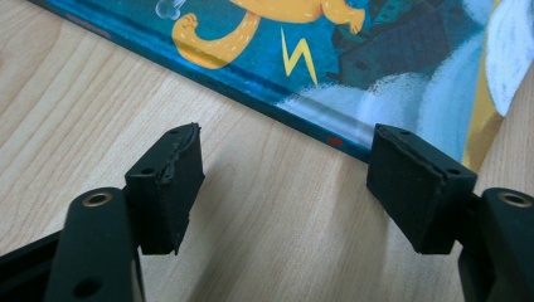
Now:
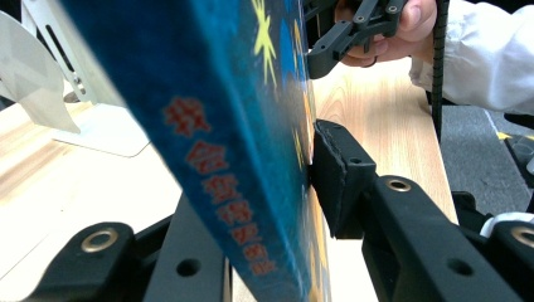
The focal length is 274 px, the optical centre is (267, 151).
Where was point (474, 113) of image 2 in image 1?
out of view
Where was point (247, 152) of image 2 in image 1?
moved
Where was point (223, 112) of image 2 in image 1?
moved
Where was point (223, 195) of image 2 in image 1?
moved
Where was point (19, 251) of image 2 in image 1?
out of view
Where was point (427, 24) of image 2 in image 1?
out of view
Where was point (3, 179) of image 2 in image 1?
out of view
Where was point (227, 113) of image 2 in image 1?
moved
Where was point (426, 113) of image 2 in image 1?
out of view
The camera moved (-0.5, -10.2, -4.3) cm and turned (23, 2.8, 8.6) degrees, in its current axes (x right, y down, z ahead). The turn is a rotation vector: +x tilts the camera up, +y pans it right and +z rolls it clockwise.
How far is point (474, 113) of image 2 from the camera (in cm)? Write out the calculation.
Same point in image 1: out of view, so can't triangulate
Depth by eye: about 151.6 cm
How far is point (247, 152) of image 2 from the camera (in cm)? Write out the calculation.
Same point in image 1: it moved, so can't triangulate
Depth by eye: about 3.8 cm
